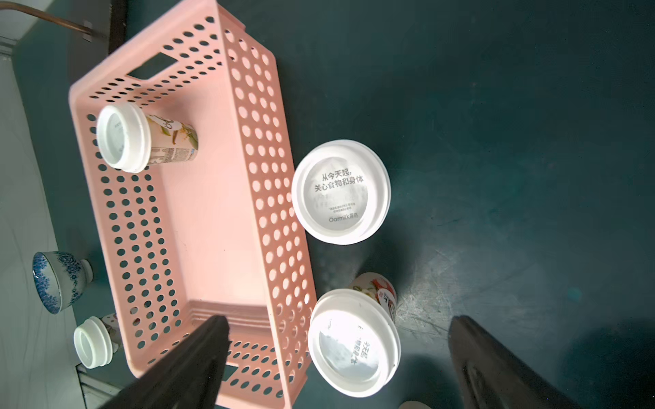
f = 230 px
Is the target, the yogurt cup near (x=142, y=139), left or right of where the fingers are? left
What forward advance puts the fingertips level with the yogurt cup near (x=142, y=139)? around 18.5 cm
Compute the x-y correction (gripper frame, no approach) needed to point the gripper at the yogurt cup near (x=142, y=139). left: 21.1 cm, then up: 3.1 cm
